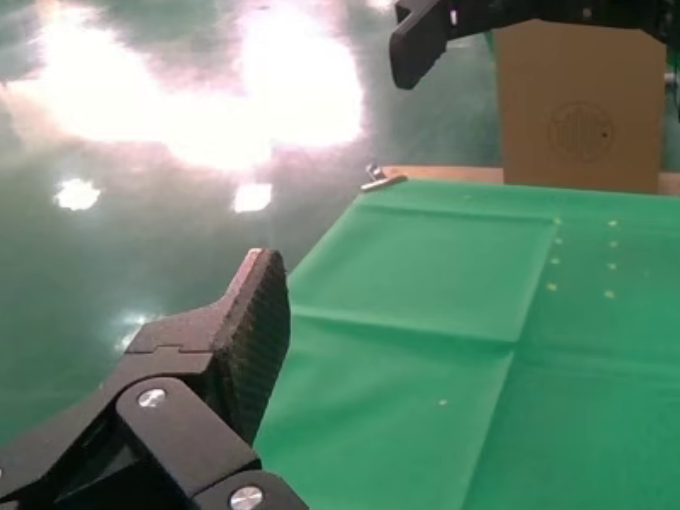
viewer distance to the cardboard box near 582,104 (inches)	70.9
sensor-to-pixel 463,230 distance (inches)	41.0
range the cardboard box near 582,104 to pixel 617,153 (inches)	6.8
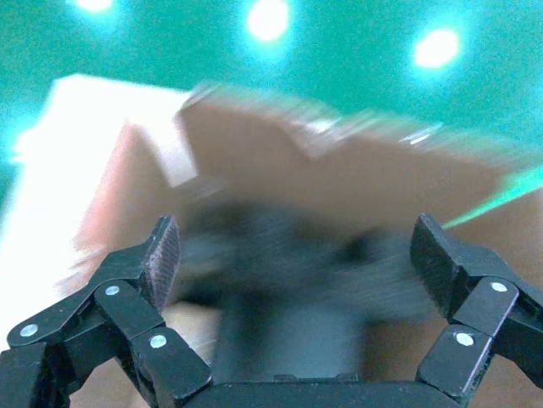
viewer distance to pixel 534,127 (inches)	18.4
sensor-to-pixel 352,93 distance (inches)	18.1
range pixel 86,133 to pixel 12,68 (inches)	4.9
